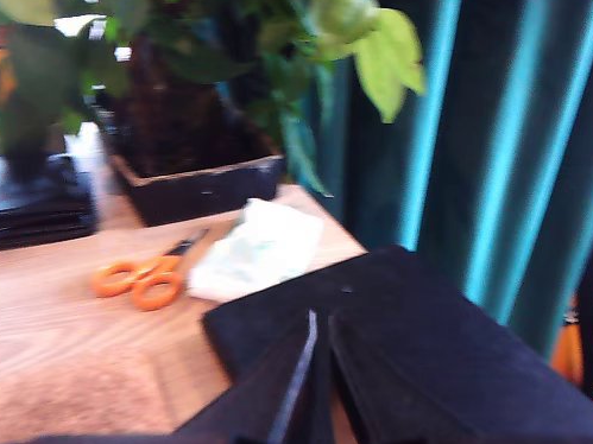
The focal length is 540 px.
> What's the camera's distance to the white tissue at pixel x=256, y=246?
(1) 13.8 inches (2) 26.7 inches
(1)
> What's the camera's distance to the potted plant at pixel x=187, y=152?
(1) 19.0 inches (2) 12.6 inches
(1)
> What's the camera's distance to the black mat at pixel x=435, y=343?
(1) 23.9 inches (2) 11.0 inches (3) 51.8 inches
(2)
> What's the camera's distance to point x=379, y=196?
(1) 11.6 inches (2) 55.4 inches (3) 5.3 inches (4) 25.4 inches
(4)
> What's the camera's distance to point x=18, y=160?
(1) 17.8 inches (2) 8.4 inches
(1)
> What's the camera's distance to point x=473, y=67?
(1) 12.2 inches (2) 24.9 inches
(2)
